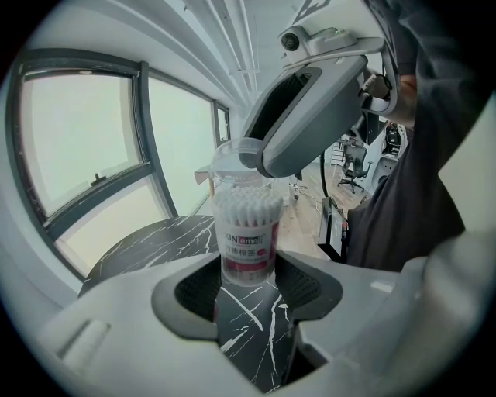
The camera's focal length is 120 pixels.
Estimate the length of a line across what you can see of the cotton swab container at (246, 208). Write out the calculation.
True size: about 5.0 cm
Opposite edges: (214, 217), (282, 206)
Apparent size = sqrt((282 - 214)^2 + (217 - 206)^2) = 69 px
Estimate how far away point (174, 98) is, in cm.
96.3
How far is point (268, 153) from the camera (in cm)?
6.1
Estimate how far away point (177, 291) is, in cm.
4.9
